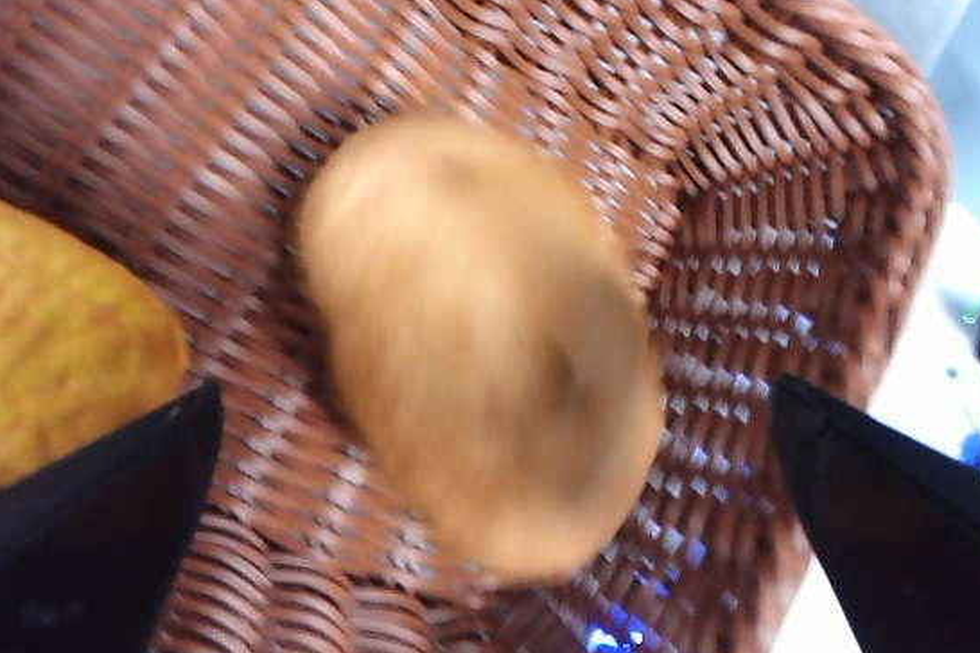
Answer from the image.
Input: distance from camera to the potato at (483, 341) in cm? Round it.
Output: 19cm.
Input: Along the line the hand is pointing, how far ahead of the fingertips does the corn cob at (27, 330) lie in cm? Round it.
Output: 3cm.
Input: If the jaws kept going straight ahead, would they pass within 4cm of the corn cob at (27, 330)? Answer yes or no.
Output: No.
